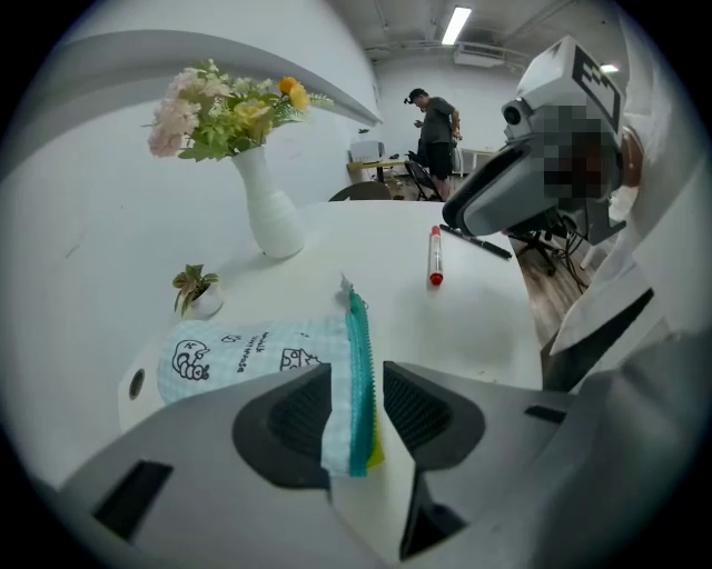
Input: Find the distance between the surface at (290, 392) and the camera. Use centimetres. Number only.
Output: 7.1
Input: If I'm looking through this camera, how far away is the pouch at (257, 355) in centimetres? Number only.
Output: 10.9
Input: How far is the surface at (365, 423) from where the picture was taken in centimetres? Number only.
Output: 9.2
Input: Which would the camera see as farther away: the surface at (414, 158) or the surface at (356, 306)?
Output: surface at (414, 158)
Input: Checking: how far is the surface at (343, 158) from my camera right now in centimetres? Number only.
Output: 149.8
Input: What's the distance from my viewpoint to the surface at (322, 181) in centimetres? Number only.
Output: 116.5
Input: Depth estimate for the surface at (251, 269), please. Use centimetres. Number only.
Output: 31.8
